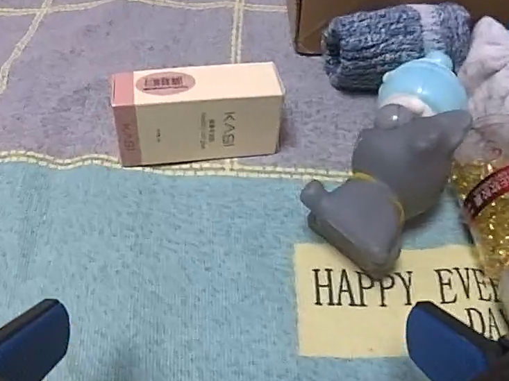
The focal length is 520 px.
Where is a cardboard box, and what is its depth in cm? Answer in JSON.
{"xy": [219, 109], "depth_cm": 23.2}
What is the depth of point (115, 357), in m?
0.19
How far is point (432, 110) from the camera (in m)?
0.22
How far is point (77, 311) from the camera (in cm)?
20.1
